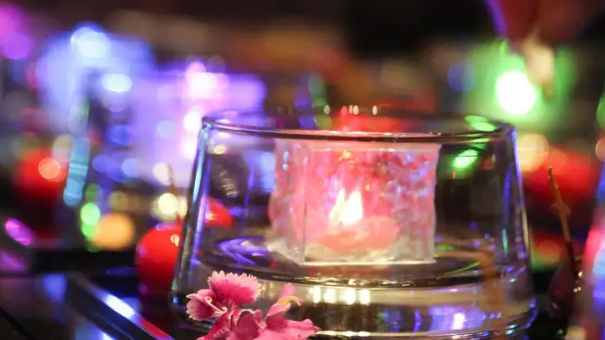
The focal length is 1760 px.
In this image, the depth of the lit candle @ column 355, row 202 is roughly 25.8 inches.
In the real scene, the clear glass bowl @ column 367, row 224 and the lit candle @ column 355, row 202 are separated by 0.4 inches, point to point.
The distance from the camera to the clear glass bowl @ column 367, row 224 comes out to 25.8 inches.
